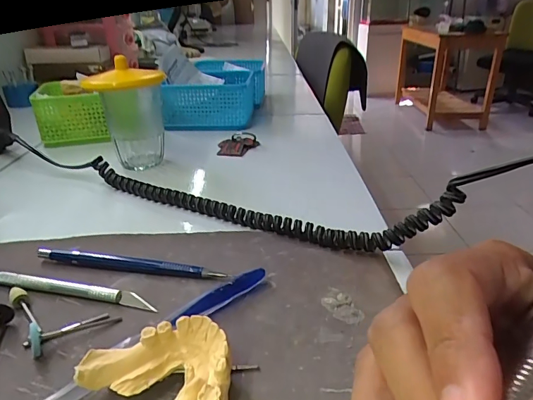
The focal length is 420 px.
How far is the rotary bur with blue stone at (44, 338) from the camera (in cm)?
23.0
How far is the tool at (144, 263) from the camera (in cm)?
28.5
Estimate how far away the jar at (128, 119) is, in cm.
46.3
